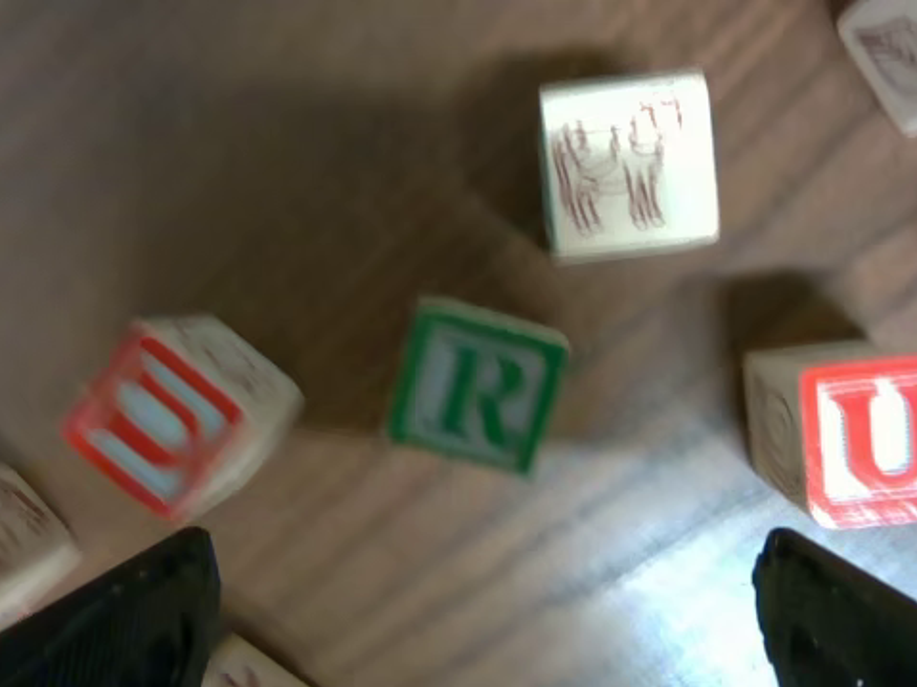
| the red-lettered block seen at (862, 412) distance (gripper tips) (centimeters) | 7.6 |
| planar TCP move to the cube seen at (180, 420) (centimeters) | left: 5.9 and up: 0.5 |
| the cube seen at (180, 420) ahead of fingertips along the gripper's pointing direction (centimeters) | 3.3 |
